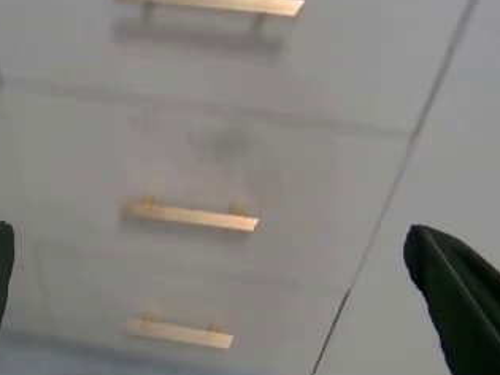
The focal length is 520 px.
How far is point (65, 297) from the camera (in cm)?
74.6
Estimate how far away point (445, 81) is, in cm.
43.0
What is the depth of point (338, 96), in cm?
45.6
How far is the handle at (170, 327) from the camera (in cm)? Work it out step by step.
Real span ≈ 15.1 cm
Edges: (128, 321), (232, 338)
Span in the image = √((232 − 128)² + (338 − 321)²) = 105 px
Distance = focal length × real span / span in the image = 520 × 15.1 / 105 = 74.8 cm
